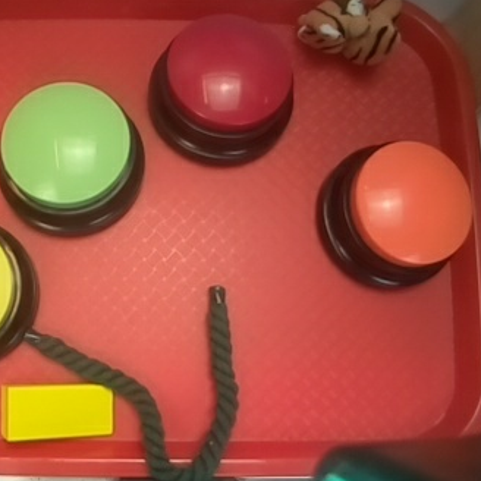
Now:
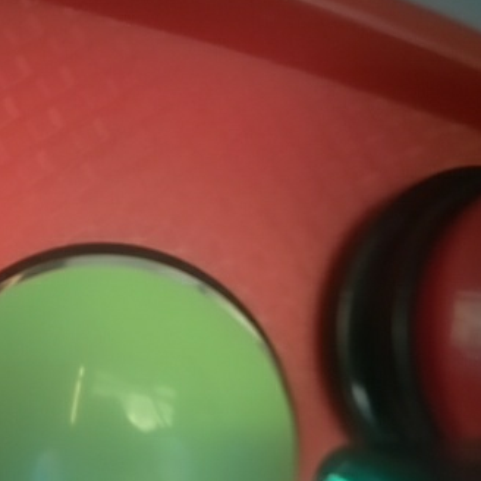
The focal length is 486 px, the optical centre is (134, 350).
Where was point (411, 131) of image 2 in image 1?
[172, 29]
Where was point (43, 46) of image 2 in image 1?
[17, 37]
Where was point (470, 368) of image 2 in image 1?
[184, 88]
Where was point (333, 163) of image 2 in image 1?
[141, 50]
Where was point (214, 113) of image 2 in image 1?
[89, 44]
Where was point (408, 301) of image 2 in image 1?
[163, 77]
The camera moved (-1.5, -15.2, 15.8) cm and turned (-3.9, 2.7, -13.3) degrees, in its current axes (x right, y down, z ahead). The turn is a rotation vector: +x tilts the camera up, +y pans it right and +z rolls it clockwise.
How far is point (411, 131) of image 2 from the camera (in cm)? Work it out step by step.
In image 1: (172, 29)
Lens distortion: too large to triangulate
Depth by eye: about 12.1 cm
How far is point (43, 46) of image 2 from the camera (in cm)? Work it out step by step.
In image 1: (17, 37)
Lens distortion: too large to triangulate
Depth by eye: about 11.5 cm
